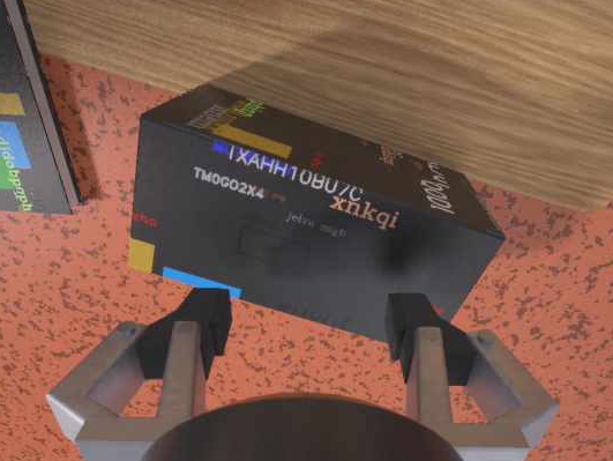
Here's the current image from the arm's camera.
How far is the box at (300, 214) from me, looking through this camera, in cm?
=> 12.7 cm
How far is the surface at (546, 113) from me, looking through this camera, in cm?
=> 16.1 cm
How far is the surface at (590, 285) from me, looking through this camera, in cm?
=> 19.6 cm
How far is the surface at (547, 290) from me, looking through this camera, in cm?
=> 20.0 cm
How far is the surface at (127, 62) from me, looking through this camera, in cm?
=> 16.9 cm
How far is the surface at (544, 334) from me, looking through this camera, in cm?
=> 21.4 cm
